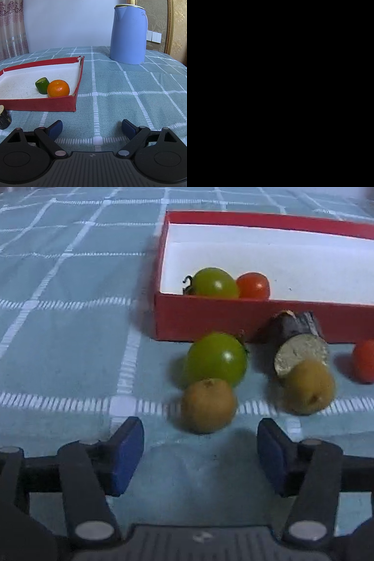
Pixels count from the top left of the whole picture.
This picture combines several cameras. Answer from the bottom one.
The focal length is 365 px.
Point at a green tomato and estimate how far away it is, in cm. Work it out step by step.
Position in the image: (215, 282)
Endpoints: (191, 279), (238, 287)
Span in the image = √((238 - 191)² + (287 - 279)²) = 48 px
True span ≈ 3.1 cm
Distance = focal length × true span / span in the image = 365 × 3.1 / 48 = 23.6 cm
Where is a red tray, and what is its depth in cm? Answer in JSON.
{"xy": [334, 322], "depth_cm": 22.5}
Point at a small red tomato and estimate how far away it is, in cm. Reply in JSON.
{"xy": [254, 285], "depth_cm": 25.8}
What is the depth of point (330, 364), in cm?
22.3
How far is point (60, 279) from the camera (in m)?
0.30
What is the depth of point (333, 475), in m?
0.08
